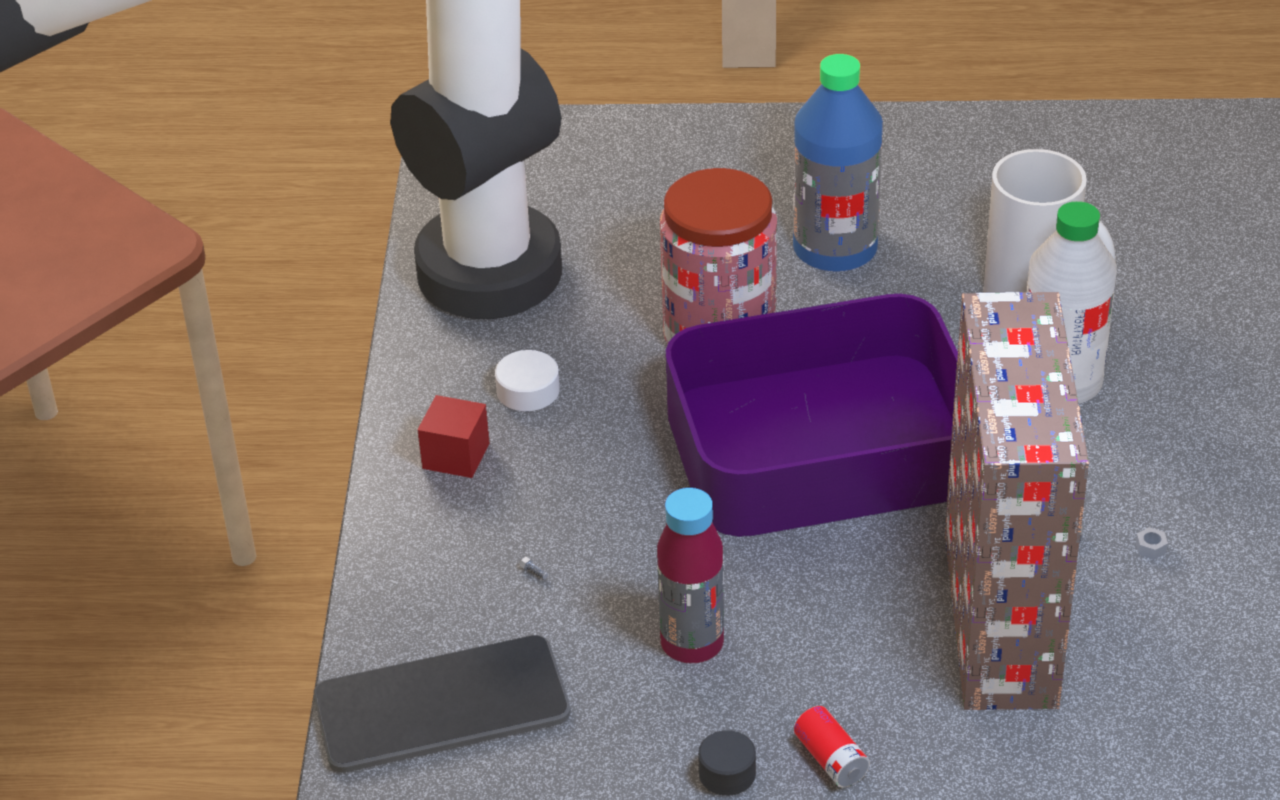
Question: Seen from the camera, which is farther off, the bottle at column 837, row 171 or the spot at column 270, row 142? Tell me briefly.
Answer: The spot at column 270, row 142, it's more distant.

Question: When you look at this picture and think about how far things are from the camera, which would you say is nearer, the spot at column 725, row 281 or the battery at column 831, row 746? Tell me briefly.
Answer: The battery at column 831, row 746 is nearer.

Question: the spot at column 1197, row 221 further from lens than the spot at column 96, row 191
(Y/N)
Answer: N.

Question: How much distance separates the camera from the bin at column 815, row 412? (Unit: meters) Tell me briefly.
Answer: 1.87 m or so.

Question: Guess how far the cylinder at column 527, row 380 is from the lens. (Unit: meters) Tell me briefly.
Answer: Roughly 1.88 m from the viewpoint.

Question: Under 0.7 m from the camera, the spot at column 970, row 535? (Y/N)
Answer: N.

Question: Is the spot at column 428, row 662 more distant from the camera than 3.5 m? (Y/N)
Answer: N.

